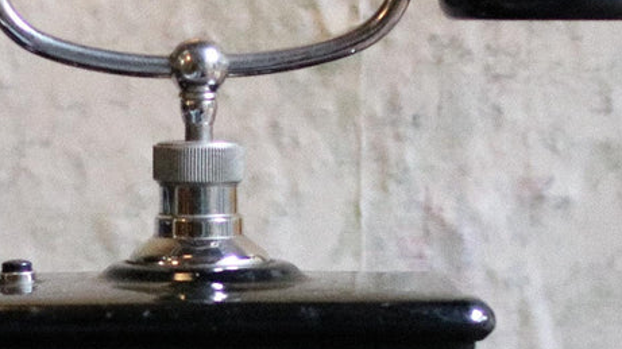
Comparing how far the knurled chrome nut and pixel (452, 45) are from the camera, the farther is pixel (452, 45).
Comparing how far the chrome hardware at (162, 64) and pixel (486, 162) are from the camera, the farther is pixel (486, 162).
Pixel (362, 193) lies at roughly one thousand forty millimetres from the camera.
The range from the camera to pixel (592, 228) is one thousand thirty-six millimetres.
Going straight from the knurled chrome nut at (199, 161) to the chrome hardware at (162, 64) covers thirty millimetres.
